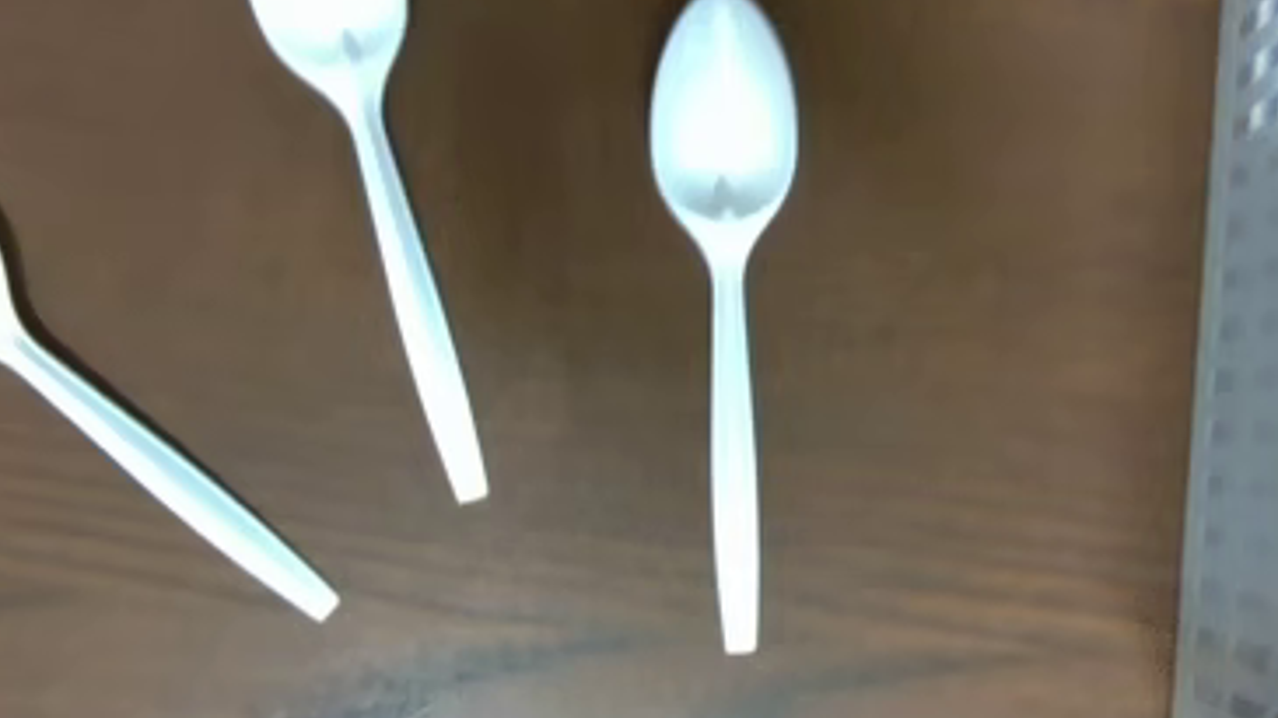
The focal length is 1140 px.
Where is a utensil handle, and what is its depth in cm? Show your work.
Pixel: (183, 488)
Endpoints: (13, 343), (328, 610)
Span in pixels = √((328 − 13)² + (610 − 343)²) = 413 px
True span ≈ 10.2 cm
Depth = focal length × true span ÷ span in pixels = 1140 × 10.2 ÷ 413 = 28.2 cm
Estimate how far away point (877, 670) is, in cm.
30.7
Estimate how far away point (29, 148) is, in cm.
28.3
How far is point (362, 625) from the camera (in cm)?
29.3
